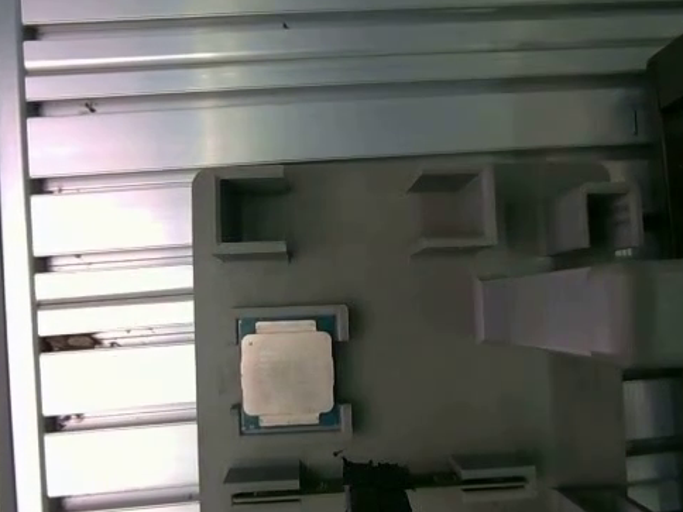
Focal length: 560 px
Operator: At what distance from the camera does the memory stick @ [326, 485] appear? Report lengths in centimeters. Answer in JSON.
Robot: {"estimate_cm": 26.6}
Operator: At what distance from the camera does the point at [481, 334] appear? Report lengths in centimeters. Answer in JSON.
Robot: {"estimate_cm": 28.1}
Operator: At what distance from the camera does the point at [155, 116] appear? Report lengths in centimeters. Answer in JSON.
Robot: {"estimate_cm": 28.7}
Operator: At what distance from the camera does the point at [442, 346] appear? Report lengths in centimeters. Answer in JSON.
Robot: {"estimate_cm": 28.1}
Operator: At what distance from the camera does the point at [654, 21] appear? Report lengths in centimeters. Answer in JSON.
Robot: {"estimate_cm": 30.9}
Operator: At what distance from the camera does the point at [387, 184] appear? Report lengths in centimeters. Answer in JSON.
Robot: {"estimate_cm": 28.5}
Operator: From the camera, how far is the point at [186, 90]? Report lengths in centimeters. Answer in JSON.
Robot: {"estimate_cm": 29.0}
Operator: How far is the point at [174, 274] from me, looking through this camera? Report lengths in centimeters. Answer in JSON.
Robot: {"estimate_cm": 28.1}
